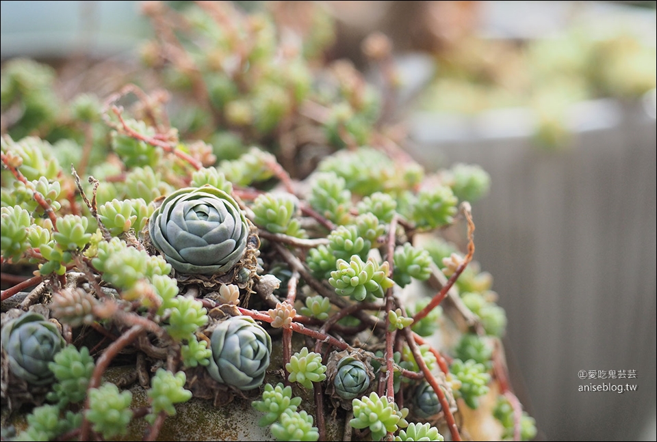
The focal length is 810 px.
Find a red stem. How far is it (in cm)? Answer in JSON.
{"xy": [300, 330], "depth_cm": 23.3}
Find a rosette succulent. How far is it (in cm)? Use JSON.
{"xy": [200, 230], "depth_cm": 22.1}
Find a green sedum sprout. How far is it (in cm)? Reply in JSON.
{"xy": [361, 279], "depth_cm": 23.3}
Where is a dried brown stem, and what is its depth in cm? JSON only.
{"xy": [458, 270], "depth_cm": 25.8}
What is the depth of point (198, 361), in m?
0.22
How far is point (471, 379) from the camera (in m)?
0.27
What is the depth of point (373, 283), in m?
0.24
